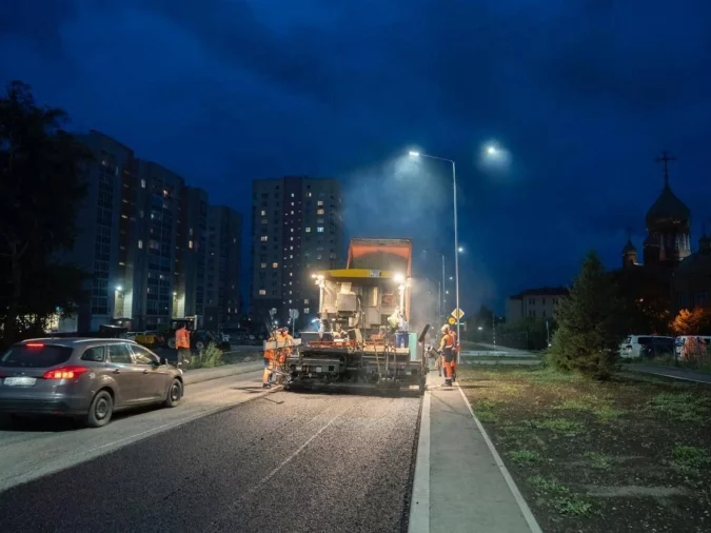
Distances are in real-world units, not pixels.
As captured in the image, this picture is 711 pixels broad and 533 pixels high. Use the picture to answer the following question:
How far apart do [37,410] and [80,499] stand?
431cm

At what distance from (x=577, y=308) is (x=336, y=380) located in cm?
982

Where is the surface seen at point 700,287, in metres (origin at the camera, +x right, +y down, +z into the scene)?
(39.78, 2.38, 68.13)

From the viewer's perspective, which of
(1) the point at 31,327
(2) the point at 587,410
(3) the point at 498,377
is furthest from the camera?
(1) the point at 31,327

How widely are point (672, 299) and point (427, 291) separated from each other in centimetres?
6190

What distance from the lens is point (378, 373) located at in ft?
51.6

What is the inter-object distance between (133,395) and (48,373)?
2.00 metres

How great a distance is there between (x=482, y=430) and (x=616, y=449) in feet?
7.25

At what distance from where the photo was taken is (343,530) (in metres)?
5.36

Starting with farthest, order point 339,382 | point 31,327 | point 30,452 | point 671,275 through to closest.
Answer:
point 671,275 → point 31,327 → point 339,382 → point 30,452

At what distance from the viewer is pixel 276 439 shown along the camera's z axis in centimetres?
947

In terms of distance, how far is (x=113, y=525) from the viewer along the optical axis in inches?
212

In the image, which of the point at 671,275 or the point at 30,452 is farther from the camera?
the point at 671,275

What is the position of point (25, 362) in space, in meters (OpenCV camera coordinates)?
(-5.59, 1.64, 10.10)

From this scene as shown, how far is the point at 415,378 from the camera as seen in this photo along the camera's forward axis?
52.4 ft

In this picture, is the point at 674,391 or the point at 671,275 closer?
the point at 674,391

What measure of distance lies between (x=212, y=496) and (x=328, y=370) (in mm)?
9293

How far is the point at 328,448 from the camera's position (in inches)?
350

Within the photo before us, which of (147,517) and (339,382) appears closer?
(147,517)

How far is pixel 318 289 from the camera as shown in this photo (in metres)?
18.1

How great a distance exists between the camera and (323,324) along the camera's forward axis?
17.5m

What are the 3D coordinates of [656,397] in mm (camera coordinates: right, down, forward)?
(7707, 3359, 15144)

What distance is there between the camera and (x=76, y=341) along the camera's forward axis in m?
10.6
